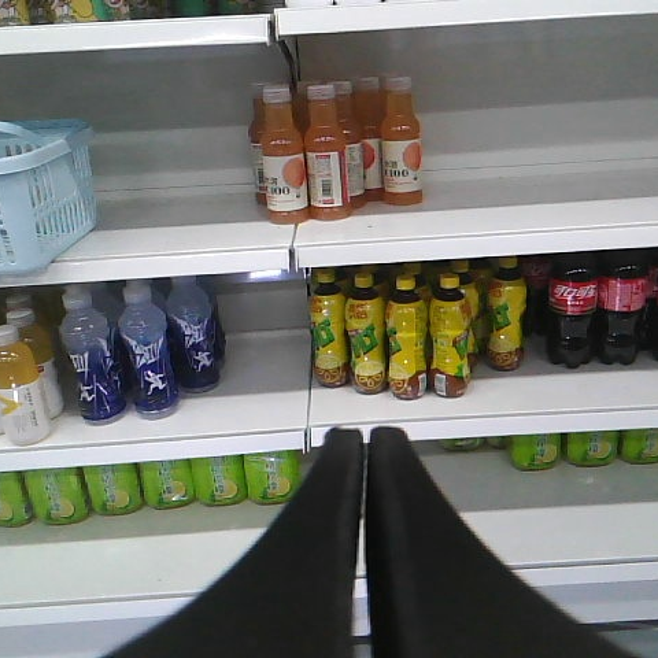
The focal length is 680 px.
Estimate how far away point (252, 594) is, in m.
0.069
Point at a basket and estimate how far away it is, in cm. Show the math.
Location: (11, 191)
Opposite edges: (13, 122), (13, 274)
Size in pixels = 274 - 122 = 152 px
Actual size ~ 18.9 cm
Depth = focal length * actual size / size in pixels = 680 * 18.9 / 152 = 84.6 cm
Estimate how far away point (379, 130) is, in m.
1.103
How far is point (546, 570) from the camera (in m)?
1.106
